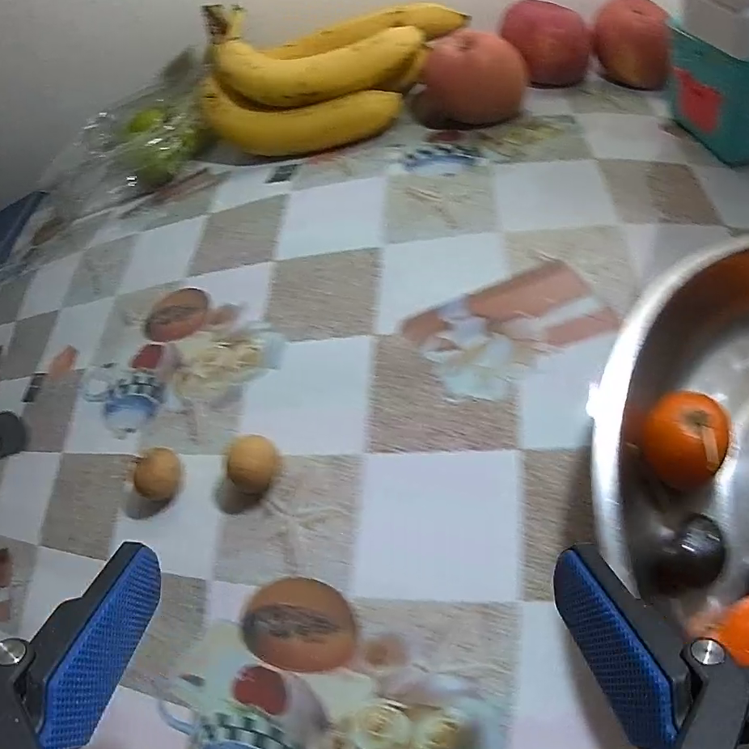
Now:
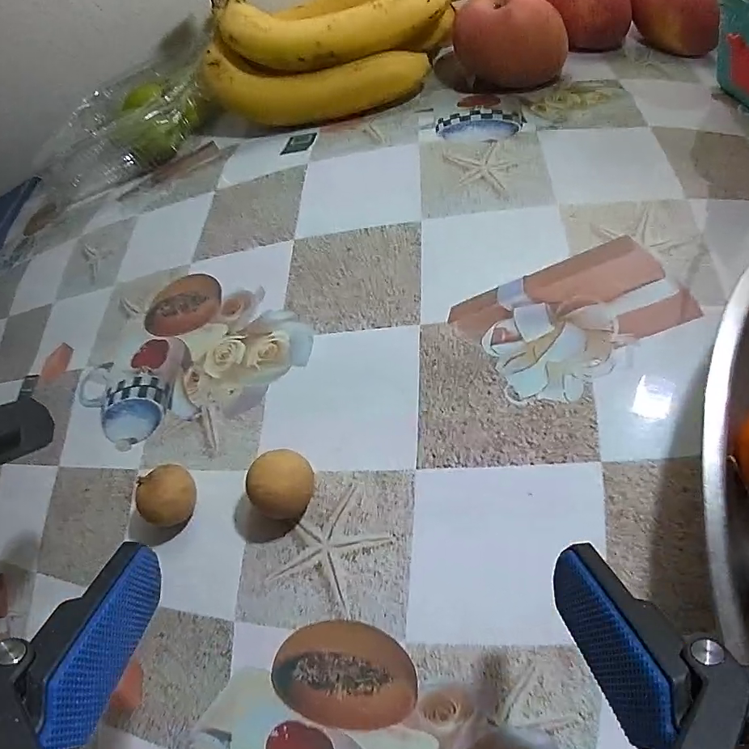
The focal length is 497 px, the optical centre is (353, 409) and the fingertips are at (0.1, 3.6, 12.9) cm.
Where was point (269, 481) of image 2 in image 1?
[242, 460]
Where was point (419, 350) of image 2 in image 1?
[372, 356]
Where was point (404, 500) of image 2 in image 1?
[355, 479]
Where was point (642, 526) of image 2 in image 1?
[555, 505]
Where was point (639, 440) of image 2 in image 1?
[555, 432]
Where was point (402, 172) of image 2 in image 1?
[368, 203]
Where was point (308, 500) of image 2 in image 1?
[274, 477]
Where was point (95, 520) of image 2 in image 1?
[94, 498]
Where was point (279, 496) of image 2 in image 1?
[250, 472]
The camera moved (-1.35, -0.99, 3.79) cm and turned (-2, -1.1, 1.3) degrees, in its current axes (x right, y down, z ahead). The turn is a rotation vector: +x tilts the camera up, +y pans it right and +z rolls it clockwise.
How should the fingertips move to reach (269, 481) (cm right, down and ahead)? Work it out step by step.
Match in image 1: (242, 460)
Lens distortion: small
Corrected for the turn = (242, 460) rotated by (2, 1.1, -1.3) degrees = (253, 445)
Shift in y = 445 - 481 = -36 px
Pixels from centre = 445 - 409 = 36 px
Depth = (focal length * move down - pixels from centre * move ahead) / shift = (497 * (-0.99) - 36 * 3.79) / (-36) = (-492.03 - 136.44) / (-36) = -628.47 / (-36) = 17.5 cm
Right of the camera = (x - centre x) * depth / focal length = (269 - 353) * 17.5 / 497 = -3.0 cm
Down from the camera = (y - centre y) * depth / focal length = (481 - 409) * 17.5 / 497 = 2.5 cm
Offset = (right, down, depth) - fingertips = (-3.0, 2.5, 17.5) - (0.1, 3.6, 12.9) = (-3.1, -1.1, 4.6) cm
If I closed now, would that point be between the fingertips? no
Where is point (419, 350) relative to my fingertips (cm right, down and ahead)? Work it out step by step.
Match in image 1: (372, 356)
Lens distortion: small
Corrected for the turn = (372, 356) rotated by (2, 1.1, -1.3) degrees = (380, 338)
Shift in x = 380 - 419 = -39 px
Pixels from centre = 380 - 353 = 27 px
Depth = (focal length * move right - pixels from centre * move ahead) / shift = (497 * (-1.35) - 27 * 3.79) / (-39) = (-670.95 - 102.33) / (-39) = -773.28 / (-39) = 19.8 cm
Right of the camera = (x - centre x) * depth / focal length = (419 - 353) * 19.8 / 497 = 2.6 cm
Down from the camera = (y - centre y) * depth / focal length = (350 - 409) * 19.8 / 497 = -2.4 cm
Offset = (right, down, depth) - fingertips = (2.6, -2.4, 19.8) - (0.1, 3.6, 12.9) = (2.5, -6.0, 6.9) cm
If I closed now, would that point be between the fingertips? no
